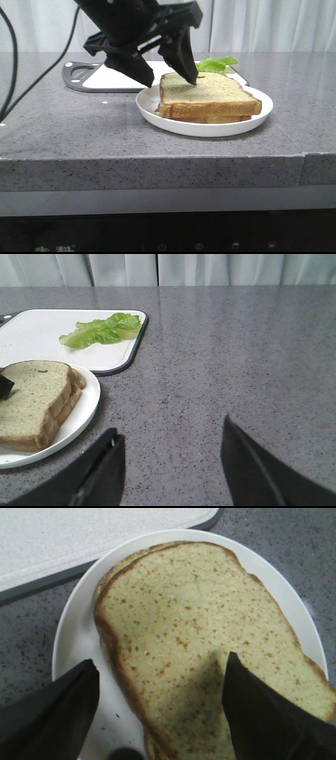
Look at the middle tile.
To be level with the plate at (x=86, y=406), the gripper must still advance 21 cm.
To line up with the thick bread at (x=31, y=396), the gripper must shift left.
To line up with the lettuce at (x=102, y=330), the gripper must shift left.
